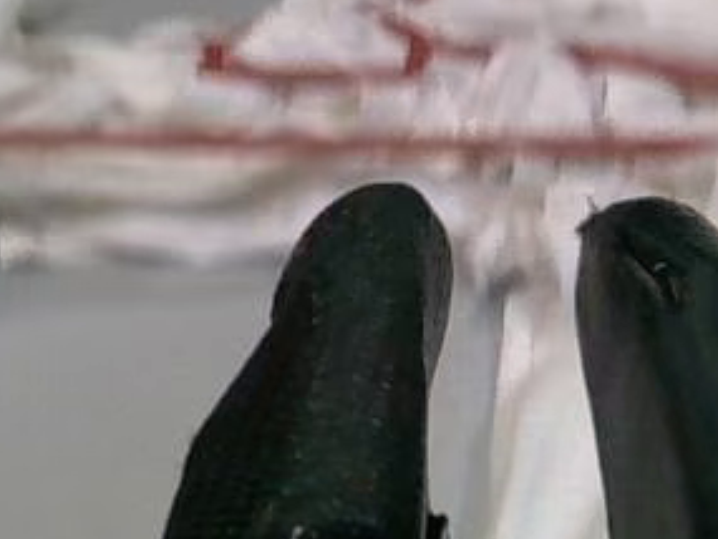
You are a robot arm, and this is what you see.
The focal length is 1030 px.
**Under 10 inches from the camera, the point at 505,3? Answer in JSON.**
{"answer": false}

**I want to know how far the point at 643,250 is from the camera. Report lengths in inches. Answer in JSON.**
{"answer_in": 3.3}

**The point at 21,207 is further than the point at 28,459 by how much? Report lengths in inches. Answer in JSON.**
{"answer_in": 3.0}

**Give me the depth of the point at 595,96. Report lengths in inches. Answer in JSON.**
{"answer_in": 12.8}

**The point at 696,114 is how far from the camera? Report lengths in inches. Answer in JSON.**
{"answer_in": 12.2}

